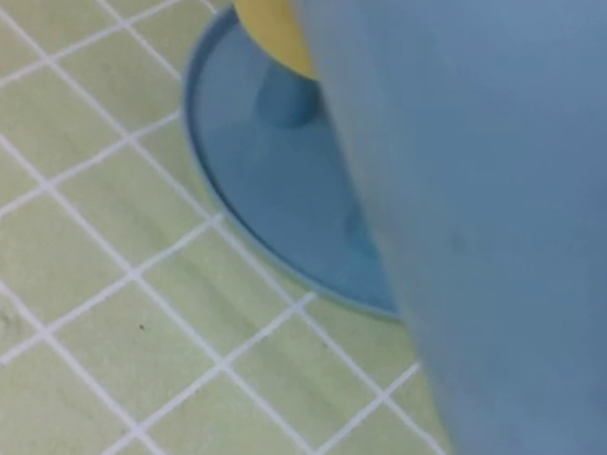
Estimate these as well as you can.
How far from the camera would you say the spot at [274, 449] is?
14.1 inches
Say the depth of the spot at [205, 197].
16.3 inches
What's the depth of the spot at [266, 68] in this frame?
17.9 inches
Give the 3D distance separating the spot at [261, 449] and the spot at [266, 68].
7.1 inches
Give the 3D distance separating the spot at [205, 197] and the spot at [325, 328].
2.9 inches
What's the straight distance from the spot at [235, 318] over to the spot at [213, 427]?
1.8 inches
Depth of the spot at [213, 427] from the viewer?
14.0 inches
